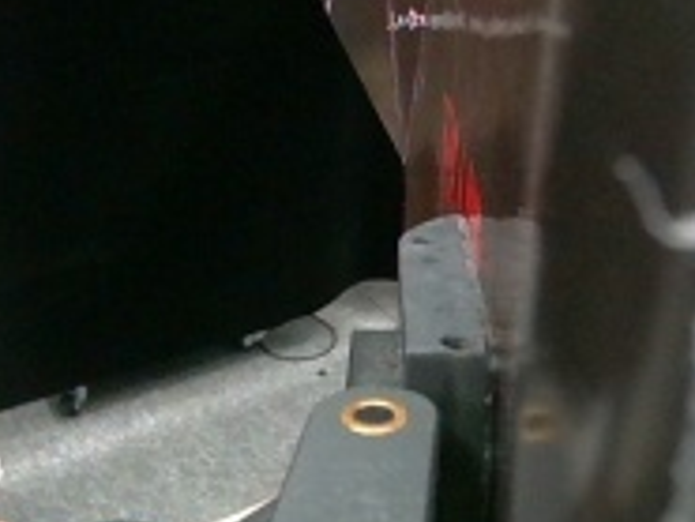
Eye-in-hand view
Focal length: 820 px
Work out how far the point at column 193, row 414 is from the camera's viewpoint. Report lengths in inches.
65 inches
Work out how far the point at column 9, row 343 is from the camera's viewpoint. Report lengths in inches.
56 inches
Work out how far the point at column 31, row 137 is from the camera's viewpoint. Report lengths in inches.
51 inches
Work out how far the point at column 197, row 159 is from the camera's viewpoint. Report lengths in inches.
58 inches
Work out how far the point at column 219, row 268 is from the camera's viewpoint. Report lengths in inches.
63 inches
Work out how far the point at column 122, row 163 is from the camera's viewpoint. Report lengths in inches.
55 inches
